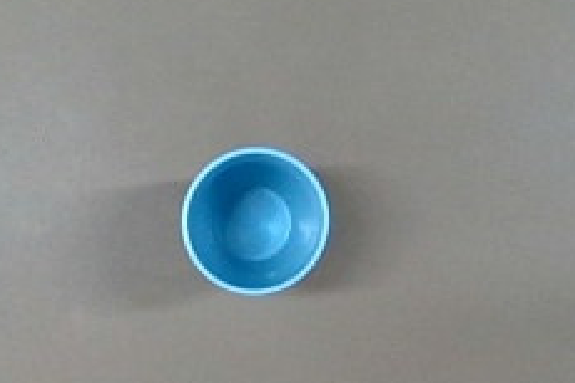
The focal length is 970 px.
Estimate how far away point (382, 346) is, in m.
0.623
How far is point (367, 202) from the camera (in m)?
0.614
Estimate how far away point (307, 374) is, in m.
0.624
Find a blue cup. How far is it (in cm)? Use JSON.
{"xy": [257, 215], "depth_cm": 60.8}
